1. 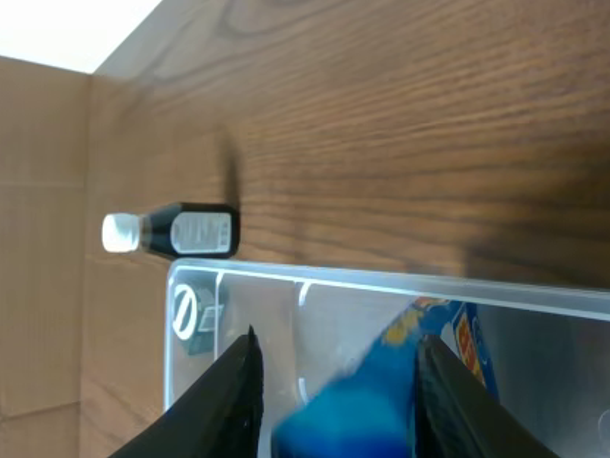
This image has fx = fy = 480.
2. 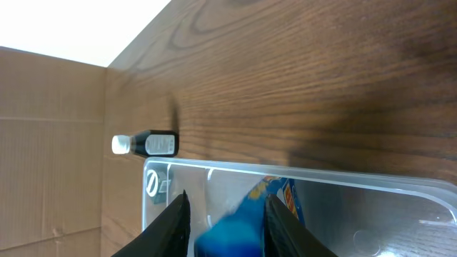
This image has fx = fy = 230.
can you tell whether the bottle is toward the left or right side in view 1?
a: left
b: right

a: left

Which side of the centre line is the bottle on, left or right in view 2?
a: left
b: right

a: left

